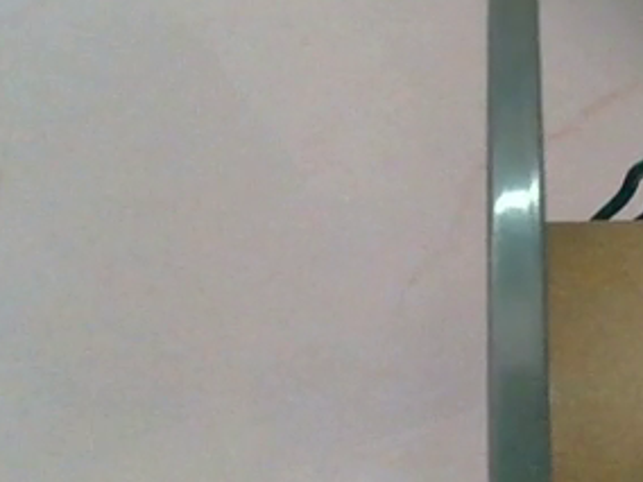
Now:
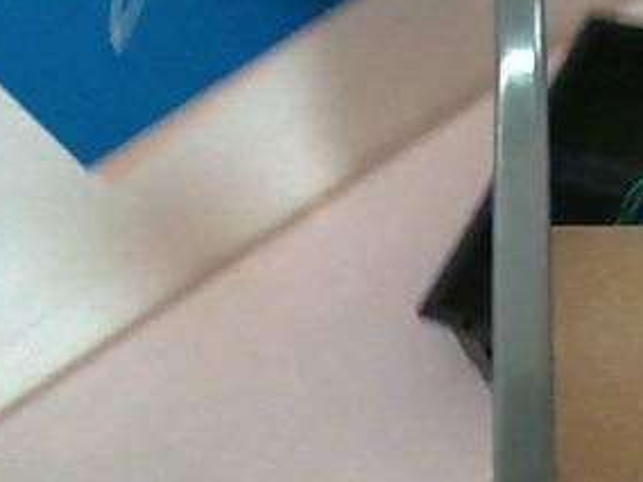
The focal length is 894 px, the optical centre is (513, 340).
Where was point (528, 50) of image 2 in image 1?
moved
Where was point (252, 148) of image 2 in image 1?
out of view
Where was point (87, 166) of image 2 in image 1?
out of view
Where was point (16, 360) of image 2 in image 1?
out of view
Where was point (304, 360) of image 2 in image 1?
out of view
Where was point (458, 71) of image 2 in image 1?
out of view
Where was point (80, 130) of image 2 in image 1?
out of view
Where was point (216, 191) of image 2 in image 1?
out of view
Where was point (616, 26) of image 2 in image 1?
out of view
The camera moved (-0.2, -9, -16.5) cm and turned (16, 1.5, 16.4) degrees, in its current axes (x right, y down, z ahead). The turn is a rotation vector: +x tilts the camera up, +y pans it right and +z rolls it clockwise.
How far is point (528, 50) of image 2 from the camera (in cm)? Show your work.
Match in image 1: it moved, so can't triangulate
Depth by eye ≈ 6.5 cm
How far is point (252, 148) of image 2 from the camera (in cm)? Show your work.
Match in image 1: out of view, so can't triangulate
Depth by eye ≈ 60.3 cm
